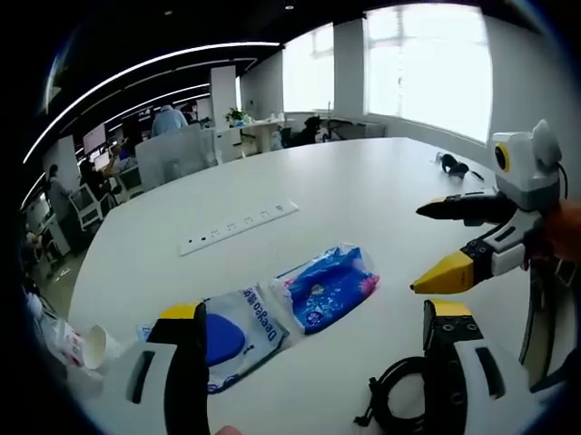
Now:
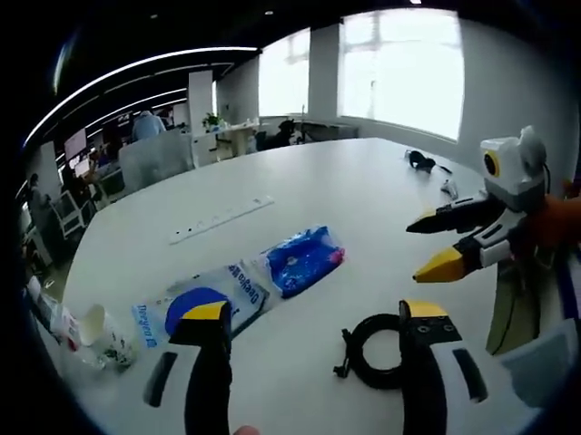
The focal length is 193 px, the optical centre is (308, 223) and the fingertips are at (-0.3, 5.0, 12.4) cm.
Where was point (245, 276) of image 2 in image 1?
[262, 307]
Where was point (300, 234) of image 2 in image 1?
[328, 253]
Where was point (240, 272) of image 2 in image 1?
[256, 300]
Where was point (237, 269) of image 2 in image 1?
[253, 296]
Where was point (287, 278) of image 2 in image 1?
[310, 311]
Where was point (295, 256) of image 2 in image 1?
[321, 284]
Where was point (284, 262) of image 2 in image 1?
[308, 291]
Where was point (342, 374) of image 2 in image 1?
[363, 423]
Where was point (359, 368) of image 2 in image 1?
[382, 420]
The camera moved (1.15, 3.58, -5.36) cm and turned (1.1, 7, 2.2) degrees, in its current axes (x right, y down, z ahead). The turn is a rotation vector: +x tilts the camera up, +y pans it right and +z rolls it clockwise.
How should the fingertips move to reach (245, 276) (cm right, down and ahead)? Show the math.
In image 1: (262, 307)
Lens distortion: too large to triangulate
Estimated depth ≈ 27.0 cm
Right of the camera ≈ -9.5 cm
Down from the camera ≈ 8.1 cm
From the fingertips = (right, down, depth) − fingertips = (-9.5, 8.1, 27.0) − (-0.3, 5.0, 12.4) = (-9.2, 3.1, 14.6) cm
Would the fingertips close on that exact spot? no
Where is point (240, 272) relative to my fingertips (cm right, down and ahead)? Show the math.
In image 1: (256, 300)
Lens distortion: too large to triangulate
Estimated depth ≈ 28.2 cm
Right of the camera ≈ -10.8 cm
Down from the camera ≈ 7.7 cm
From the fingertips = (right, down, depth) − fingertips = (-10.8, 7.7, 28.2) − (-0.3, 5.0, 12.4) = (-10.5, 2.7, 15.8) cm
Would the fingertips close on that exact spot? no
